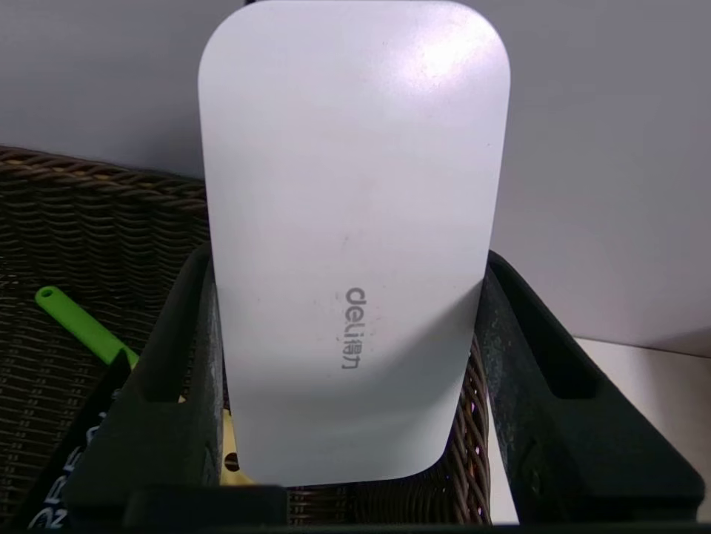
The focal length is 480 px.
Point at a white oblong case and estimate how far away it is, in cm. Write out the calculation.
Location: (349, 222)
Endpoints: (211, 243), (489, 243)
Size in the image = 489 - 211 = 278 px
Real size ≈ 7.0 cm
Depth = focal length × real size / size in the image = 480 × 7.0 / 278 = 12.1 cm
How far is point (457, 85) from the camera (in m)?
0.105
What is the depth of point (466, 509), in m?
0.184
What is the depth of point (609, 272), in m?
0.274
